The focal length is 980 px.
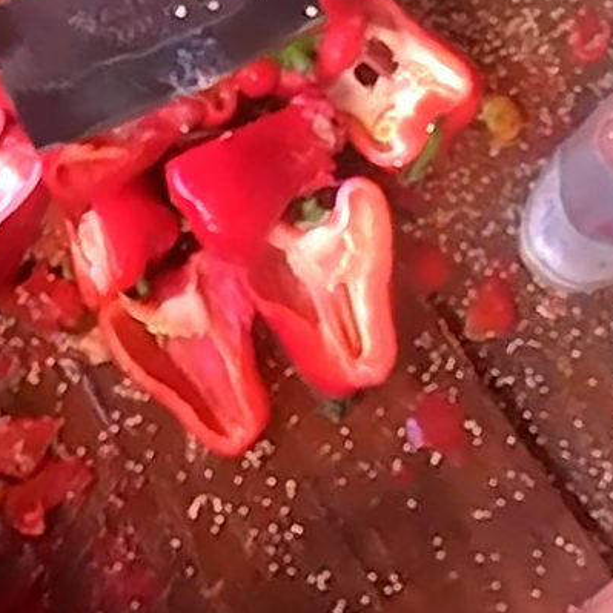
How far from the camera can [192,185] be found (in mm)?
524

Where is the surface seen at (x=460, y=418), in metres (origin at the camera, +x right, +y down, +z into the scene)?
(0.089, 0.064, 0.588)

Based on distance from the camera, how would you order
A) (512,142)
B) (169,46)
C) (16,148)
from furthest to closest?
(512,142) > (16,148) > (169,46)

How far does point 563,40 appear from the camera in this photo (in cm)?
63.7

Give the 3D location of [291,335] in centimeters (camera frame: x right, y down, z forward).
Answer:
(-0.9, 1.6, 55.7)

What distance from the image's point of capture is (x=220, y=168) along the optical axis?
52.7 cm

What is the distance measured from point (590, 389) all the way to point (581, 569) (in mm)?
104

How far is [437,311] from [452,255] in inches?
1.49

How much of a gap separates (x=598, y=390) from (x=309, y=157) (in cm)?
23.0

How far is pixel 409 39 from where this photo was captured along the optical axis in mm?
574

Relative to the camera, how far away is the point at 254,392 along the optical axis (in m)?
0.564

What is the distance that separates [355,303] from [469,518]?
13.8cm

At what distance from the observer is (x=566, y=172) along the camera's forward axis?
23.14 inches

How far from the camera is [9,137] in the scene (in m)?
0.559

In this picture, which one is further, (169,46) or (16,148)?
(16,148)

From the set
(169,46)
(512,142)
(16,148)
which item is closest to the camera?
(169,46)

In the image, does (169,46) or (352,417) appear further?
(352,417)

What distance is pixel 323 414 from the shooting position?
588mm

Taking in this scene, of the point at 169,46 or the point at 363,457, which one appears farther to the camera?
the point at 363,457

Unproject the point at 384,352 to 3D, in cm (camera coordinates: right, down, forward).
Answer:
(4.3, 2.5, 55.5)

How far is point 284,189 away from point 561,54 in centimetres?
22.6

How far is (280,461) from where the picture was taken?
1.915ft

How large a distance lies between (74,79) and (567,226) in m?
0.302
